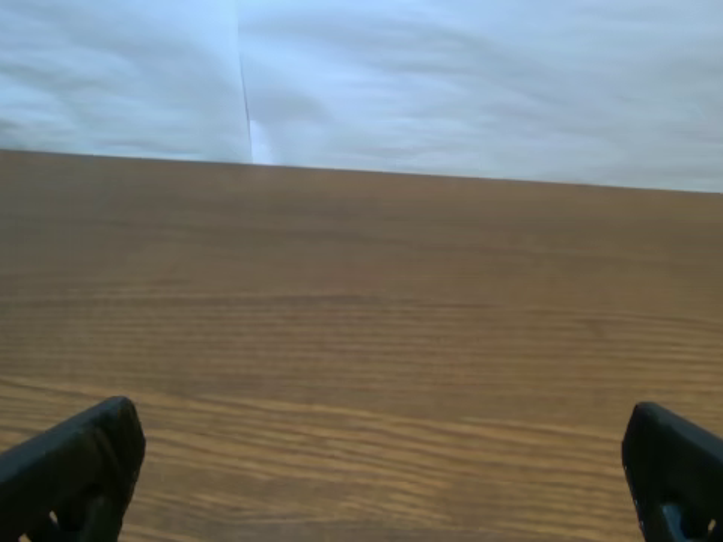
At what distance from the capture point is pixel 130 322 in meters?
0.396

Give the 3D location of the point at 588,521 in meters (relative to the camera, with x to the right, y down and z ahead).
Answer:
(0.122, 0.135, 0.257)

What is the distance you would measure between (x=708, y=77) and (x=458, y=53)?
10.80 inches

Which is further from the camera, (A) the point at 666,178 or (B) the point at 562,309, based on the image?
(A) the point at 666,178

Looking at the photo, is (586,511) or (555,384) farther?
(555,384)

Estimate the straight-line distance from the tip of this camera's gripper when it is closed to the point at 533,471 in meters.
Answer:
0.224

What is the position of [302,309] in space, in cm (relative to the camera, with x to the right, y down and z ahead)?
(-4.9, 3.2, 41.0)

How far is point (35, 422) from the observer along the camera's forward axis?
31.5 centimetres

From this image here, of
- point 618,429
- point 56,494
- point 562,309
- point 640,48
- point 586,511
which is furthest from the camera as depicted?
point 640,48

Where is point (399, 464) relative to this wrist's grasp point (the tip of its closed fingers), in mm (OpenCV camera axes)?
(19, 82, 189)

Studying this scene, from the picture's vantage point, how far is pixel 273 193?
589 mm

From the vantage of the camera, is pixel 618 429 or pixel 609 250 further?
pixel 609 250

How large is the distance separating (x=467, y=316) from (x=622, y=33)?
36.4cm

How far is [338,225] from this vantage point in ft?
1.733

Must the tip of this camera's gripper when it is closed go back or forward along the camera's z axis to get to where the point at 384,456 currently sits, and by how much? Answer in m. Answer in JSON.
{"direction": "forward", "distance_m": 0.193}

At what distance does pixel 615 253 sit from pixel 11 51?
740 millimetres

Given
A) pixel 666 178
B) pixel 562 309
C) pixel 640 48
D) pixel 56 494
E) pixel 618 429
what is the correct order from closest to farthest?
1. pixel 56 494
2. pixel 618 429
3. pixel 562 309
4. pixel 640 48
5. pixel 666 178

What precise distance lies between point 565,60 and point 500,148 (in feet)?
0.388

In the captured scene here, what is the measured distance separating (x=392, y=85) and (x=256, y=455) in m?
0.445

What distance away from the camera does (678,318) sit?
1.304 feet

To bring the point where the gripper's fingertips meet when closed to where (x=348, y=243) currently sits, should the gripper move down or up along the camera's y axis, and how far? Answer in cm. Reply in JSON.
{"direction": "up", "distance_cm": 5.9}

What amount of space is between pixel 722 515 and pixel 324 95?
0.591 metres

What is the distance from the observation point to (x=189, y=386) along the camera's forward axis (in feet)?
1.115

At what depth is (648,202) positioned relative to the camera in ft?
1.880

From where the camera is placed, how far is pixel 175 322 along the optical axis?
397 mm

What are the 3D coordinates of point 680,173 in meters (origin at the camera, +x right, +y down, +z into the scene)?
(0.393, -0.120, 0.591)

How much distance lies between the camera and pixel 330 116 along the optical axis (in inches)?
24.10
